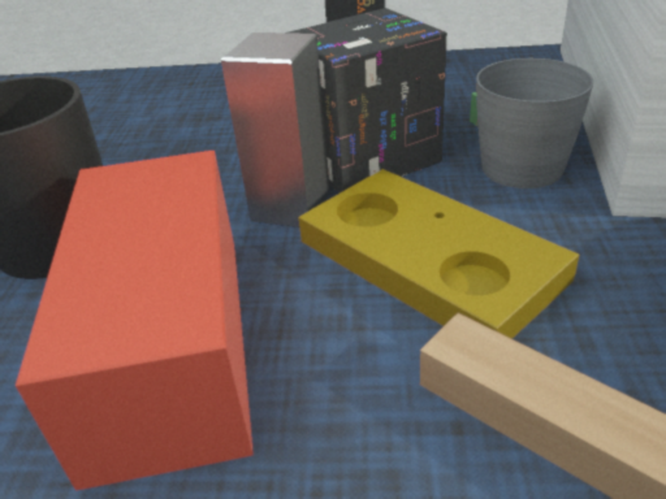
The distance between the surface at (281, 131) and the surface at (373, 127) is 6.5 cm.
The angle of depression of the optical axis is 37 deg.
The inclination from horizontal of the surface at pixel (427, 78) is 90 deg.
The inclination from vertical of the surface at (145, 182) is 90 deg.
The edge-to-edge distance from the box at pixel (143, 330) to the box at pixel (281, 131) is 2.3 cm.
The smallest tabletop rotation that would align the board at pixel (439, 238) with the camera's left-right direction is 46 deg.
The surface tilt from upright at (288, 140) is 0 deg.
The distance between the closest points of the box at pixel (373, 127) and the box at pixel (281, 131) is 0.4 cm.
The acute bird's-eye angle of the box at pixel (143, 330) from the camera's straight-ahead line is 7 deg.
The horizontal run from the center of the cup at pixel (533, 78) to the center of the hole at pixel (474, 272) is 12.9 cm.
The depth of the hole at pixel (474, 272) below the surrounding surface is 0.8 cm.
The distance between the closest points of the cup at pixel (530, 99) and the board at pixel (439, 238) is 4.9 cm.
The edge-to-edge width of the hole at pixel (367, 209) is 3.3 cm.
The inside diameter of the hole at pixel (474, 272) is 3.2 cm.
